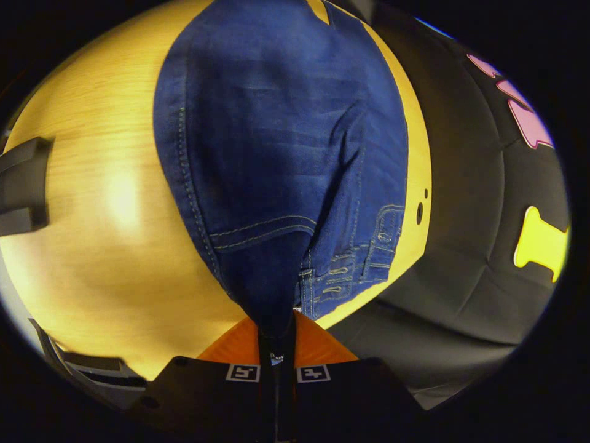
* **3D dist the spot at pixel (345, 205) to the spot at pixel (131, 334):** 21 cm
* **camera depth of the spot at pixel (146, 354):** 9 cm
* **lens-to-spot at pixel (422, 133) distance:** 41 cm
* **the spot at pixel (131, 334) depth from viewpoint:** 8 cm
